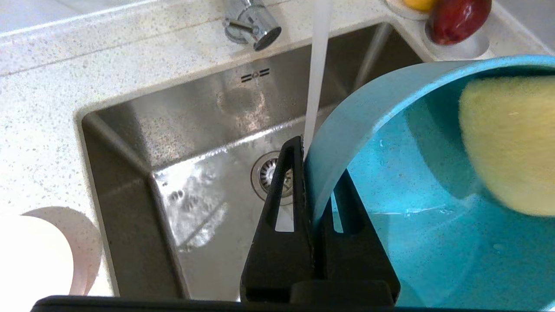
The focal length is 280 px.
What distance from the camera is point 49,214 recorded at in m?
0.317

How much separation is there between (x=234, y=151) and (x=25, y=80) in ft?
1.107

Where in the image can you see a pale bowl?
(34, 255)

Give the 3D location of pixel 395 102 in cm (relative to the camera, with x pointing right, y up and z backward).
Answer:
(3.5, 1.7, -8.3)

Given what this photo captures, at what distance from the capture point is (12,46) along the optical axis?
40.5cm

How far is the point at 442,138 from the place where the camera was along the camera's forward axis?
14.5 centimetres

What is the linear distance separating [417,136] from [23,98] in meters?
0.498

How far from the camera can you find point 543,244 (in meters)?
0.126

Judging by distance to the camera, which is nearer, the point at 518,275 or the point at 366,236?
the point at 366,236

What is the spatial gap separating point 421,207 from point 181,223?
0.447 meters

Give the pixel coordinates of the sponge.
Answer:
[511,143]

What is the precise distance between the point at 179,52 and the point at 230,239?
12.89 inches

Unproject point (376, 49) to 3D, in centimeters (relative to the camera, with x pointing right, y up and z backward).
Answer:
(17.7, 20.2, -51.1)

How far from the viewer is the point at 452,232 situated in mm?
151

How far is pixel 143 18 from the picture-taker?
457 mm

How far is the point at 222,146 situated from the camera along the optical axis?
560mm

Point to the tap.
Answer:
(251,24)

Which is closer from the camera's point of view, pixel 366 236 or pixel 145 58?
pixel 366 236

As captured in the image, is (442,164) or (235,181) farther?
(235,181)

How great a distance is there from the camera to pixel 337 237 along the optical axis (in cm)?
8.4
